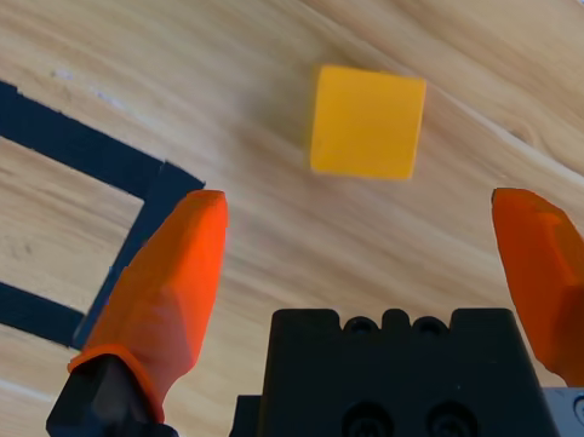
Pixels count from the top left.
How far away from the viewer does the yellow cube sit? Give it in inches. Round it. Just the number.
7
